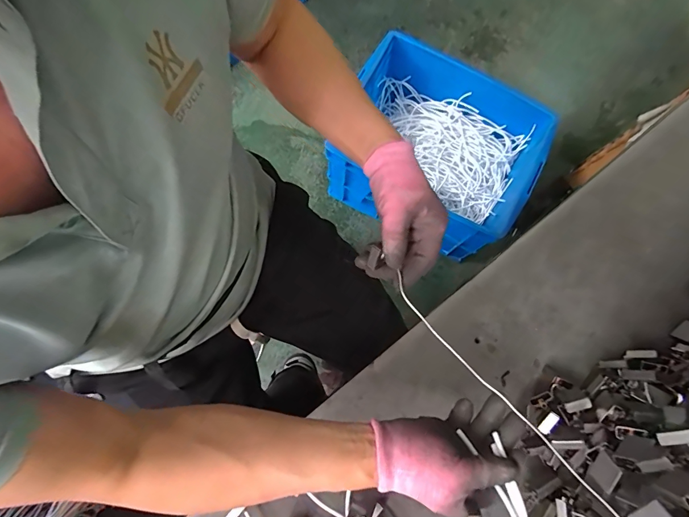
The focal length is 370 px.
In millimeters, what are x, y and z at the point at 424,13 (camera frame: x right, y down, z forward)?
(305, -912, 1463)

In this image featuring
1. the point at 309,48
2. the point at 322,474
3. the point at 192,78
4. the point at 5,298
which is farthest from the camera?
the point at 309,48

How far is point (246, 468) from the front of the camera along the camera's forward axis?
0.977ft

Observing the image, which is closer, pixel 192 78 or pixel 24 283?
pixel 24 283

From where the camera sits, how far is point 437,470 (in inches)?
11.32

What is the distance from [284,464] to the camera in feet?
0.99

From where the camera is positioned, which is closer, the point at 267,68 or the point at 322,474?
the point at 322,474

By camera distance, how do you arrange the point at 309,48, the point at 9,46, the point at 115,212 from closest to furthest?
the point at 9,46 < the point at 115,212 < the point at 309,48

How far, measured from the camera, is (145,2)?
8.13 inches

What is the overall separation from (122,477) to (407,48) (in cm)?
119.0

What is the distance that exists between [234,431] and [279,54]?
1.204ft

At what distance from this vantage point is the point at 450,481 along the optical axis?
11.26 inches

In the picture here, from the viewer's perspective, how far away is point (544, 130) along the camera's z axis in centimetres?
108.6

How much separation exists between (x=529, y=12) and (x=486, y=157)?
736mm

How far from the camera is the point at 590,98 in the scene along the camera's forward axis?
1.43 meters

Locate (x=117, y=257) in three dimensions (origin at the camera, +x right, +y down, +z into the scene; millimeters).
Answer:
(-147, 0, 248)

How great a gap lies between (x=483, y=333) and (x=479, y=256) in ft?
2.72

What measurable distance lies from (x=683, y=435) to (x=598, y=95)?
59.97 inches

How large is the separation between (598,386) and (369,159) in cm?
36.8

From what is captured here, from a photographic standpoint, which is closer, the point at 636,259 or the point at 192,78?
the point at 192,78

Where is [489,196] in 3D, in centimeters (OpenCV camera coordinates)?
(44.0, -18.2, 113.3)

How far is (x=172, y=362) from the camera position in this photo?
459 millimetres

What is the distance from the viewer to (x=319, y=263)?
1.862 ft
